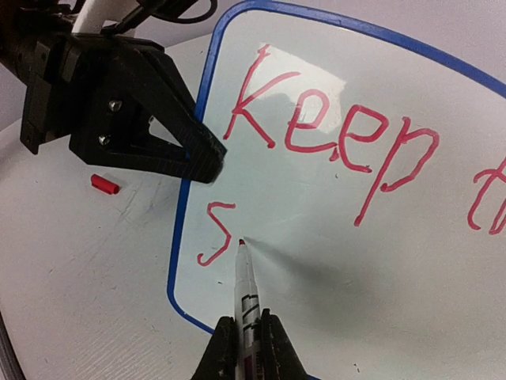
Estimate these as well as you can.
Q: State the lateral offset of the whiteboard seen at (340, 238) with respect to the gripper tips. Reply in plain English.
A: Approximately 4.2 centimeters right.
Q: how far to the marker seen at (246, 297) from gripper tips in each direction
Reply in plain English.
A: The marker seen at (246, 297) is 0.3 centimeters left, 0.8 centimeters up and 1.0 centimeters forward.
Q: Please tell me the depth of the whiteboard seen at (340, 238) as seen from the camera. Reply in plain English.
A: Roughly 12.2 centimeters.
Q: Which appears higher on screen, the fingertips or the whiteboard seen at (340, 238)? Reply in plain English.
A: In the image, the whiteboard seen at (340, 238) appears higher than the fingertips.
